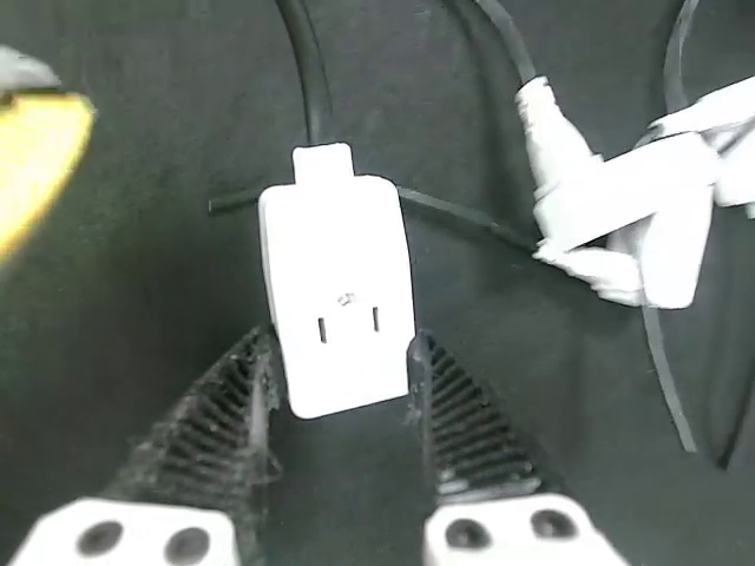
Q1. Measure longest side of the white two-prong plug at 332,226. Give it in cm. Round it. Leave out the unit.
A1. 6

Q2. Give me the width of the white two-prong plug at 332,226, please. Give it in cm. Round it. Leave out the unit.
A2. 3

